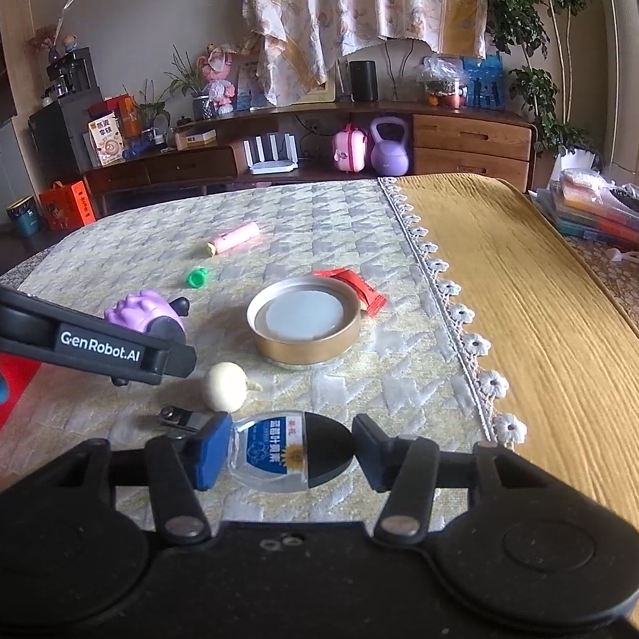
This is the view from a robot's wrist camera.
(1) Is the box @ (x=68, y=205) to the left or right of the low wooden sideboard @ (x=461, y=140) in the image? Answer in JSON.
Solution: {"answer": "left"}
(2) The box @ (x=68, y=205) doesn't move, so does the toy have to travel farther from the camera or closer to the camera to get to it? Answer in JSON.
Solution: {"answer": "farther"}
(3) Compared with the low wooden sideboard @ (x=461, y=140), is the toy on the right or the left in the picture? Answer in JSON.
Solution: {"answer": "left"}
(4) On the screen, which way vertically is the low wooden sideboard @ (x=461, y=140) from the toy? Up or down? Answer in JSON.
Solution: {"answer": "up"}
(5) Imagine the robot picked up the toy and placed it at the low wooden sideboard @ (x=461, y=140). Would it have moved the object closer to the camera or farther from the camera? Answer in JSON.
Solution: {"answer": "farther"}
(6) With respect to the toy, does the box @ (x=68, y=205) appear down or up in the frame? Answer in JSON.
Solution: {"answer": "up"}
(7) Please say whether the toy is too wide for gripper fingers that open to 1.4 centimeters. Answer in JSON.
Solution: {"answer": true}
